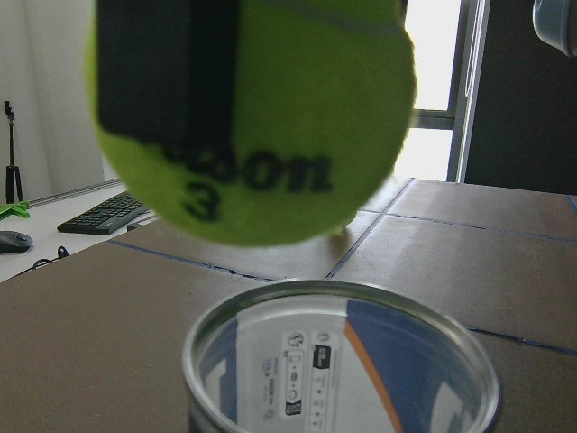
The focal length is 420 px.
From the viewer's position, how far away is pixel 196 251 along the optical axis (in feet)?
2.310

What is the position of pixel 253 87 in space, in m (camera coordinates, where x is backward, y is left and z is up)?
(-0.091, 0.008, 0.029)

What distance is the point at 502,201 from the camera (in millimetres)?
1043

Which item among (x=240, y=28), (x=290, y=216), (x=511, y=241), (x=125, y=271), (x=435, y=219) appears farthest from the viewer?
(x=435, y=219)

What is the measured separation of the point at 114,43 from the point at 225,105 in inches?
1.11

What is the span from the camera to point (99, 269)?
24.90 inches

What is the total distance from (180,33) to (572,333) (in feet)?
1.852

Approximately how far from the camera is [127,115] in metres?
0.098

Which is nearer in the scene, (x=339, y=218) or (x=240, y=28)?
(x=240, y=28)

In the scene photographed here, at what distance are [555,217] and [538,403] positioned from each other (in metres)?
0.673

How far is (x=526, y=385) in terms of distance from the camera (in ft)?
1.325

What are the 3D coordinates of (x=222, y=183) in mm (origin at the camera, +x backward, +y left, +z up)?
(-103, 16, 9)

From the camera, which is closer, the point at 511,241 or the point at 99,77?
the point at 99,77

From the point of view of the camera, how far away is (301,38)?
89mm

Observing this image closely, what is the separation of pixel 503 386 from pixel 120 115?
433 millimetres

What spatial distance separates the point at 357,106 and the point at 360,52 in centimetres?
1.2

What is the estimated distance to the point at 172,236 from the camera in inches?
30.18

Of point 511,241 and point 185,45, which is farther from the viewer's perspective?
point 511,241

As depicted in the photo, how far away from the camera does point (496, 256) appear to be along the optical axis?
2.329 feet

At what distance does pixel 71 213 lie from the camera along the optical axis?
1201 mm

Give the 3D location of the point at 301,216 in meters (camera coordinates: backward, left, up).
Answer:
(-0.112, -0.003, 0.001)

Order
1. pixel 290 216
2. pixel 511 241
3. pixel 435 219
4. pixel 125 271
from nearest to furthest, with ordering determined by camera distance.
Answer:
pixel 290 216
pixel 125 271
pixel 511 241
pixel 435 219

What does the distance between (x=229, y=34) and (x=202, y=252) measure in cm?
63.4
